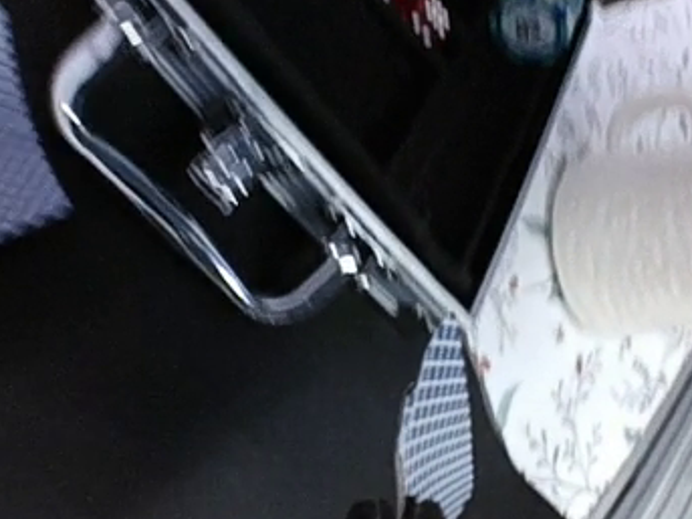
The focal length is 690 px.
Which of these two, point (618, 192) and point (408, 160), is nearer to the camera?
point (408, 160)

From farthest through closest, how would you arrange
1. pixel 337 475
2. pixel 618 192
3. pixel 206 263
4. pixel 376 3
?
pixel 618 192 > pixel 376 3 > pixel 337 475 > pixel 206 263

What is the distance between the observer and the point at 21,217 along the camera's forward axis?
164 mm

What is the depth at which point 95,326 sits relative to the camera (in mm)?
179

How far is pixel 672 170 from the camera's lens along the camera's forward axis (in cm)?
29.2

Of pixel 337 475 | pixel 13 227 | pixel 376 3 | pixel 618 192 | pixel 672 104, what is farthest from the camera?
pixel 672 104

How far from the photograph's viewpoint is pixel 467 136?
0.269 m

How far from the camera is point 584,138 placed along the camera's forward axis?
0.370 meters

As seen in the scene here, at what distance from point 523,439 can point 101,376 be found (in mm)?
200

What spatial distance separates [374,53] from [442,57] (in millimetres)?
32

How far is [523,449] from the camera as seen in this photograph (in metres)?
0.303

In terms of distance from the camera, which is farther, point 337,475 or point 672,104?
point 672,104

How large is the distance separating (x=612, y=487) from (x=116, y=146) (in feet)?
1.041

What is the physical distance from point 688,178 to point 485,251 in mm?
113

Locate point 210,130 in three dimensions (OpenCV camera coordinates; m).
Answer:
(-0.039, -0.037, 0.195)

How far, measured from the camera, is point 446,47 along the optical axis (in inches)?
10.63

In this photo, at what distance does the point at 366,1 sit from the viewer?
9.82 inches

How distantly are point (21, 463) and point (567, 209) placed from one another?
26.5 centimetres

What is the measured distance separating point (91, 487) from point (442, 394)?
11.3 cm

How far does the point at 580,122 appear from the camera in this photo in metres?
0.371

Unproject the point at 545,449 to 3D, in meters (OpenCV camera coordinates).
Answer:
(0.094, 0.093, 0.315)

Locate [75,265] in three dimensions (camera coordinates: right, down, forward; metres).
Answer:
(-0.073, 0.003, 0.177)

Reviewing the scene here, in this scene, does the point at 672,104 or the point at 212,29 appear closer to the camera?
the point at 212,29
